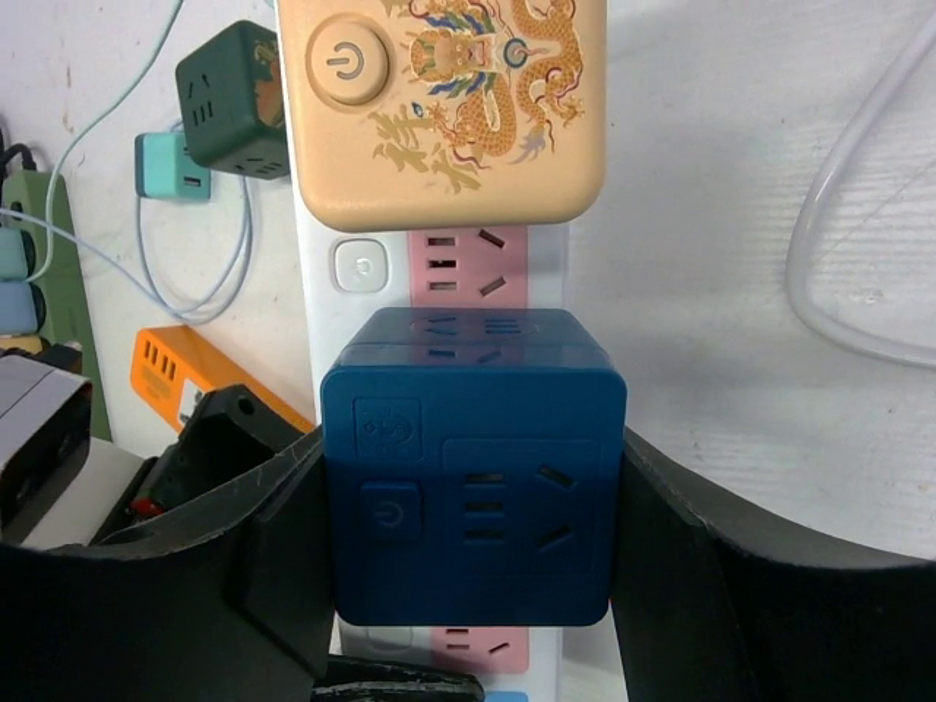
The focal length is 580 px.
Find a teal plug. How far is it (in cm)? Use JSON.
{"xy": [167, 171], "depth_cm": 35.8}
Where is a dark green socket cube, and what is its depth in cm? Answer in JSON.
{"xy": [228, 84], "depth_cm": 27.0}
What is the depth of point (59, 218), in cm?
47.1
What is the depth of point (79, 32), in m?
0.441
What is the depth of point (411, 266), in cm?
15.6
